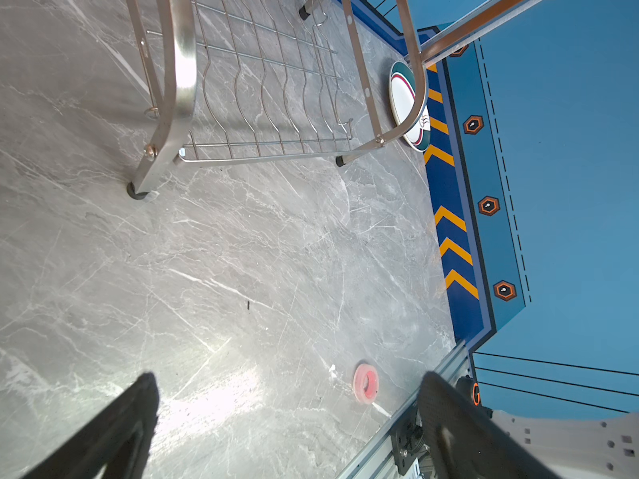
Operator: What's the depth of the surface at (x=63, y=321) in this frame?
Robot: 17.4 cm
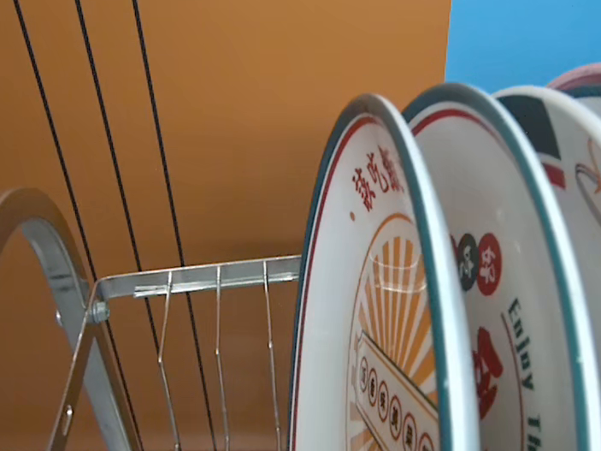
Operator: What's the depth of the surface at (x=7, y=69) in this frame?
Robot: 42.5 cm
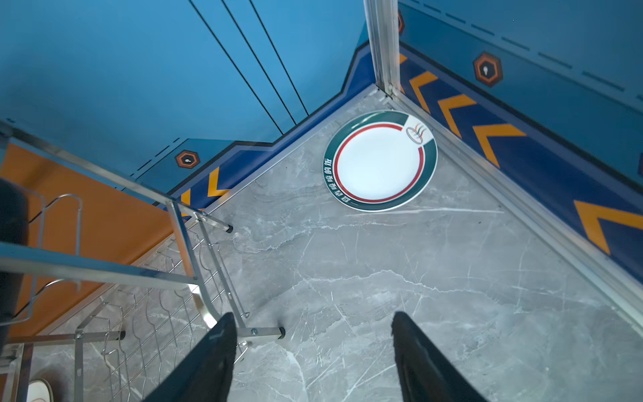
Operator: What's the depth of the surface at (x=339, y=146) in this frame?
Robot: 46.0 cm
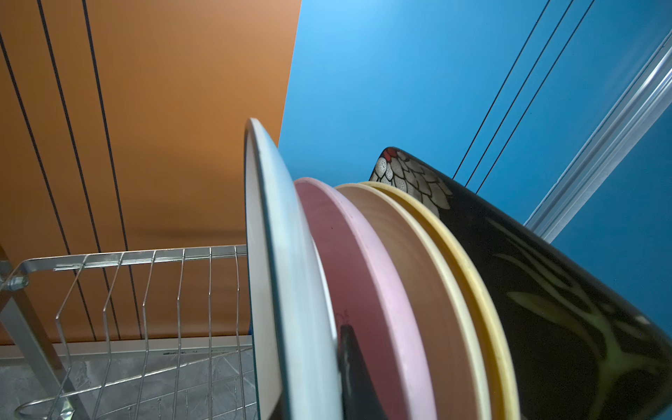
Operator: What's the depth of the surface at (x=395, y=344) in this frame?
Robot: 7.6 cm
